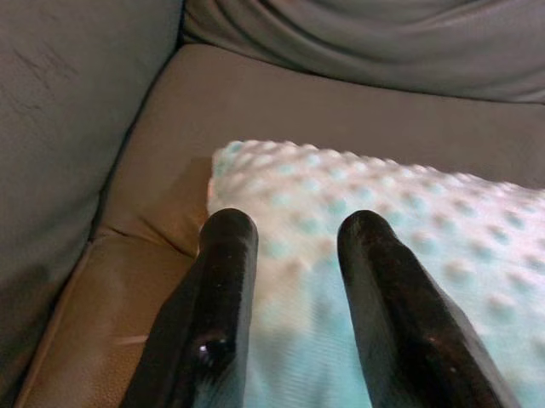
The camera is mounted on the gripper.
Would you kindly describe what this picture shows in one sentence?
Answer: Two black gripper fingers reach over a pale, dotted piece of fabric resting on a brownish leather-like sofa.
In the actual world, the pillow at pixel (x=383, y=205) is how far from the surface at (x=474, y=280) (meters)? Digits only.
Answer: 0.05
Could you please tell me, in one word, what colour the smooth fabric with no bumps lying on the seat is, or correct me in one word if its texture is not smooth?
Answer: Bumpy
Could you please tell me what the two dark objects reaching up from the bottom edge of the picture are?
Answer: The gripper's fingers
